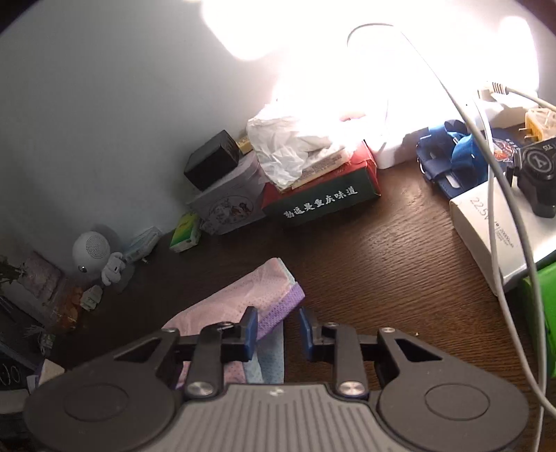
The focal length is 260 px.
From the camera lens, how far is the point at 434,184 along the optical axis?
0.18 metres

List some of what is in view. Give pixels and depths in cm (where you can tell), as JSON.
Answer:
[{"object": "white carton", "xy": [483, 225], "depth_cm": 11.2}, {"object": "garment", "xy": [242, 303]}]

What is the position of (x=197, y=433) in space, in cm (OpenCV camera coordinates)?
(-1.6, 3.7, 4.1)

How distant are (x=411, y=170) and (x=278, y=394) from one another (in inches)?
8.74

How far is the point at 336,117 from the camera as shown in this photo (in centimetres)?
22.5

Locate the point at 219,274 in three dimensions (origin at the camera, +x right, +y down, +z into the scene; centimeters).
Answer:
(-6.4, 2.5, 27.8)

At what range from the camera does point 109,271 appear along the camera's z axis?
0.43m

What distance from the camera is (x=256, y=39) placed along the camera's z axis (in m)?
0.20

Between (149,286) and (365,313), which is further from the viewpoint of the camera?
(149,286)

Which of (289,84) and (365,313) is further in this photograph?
(289,84)

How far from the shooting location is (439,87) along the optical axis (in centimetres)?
20.1

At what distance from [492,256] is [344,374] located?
4.23 inches

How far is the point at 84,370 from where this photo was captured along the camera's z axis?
0.170 ft

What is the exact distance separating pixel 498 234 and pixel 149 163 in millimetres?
409

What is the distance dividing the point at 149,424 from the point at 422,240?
7.28 inches

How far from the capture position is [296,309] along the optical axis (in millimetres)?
194

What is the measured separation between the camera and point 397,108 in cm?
22.5
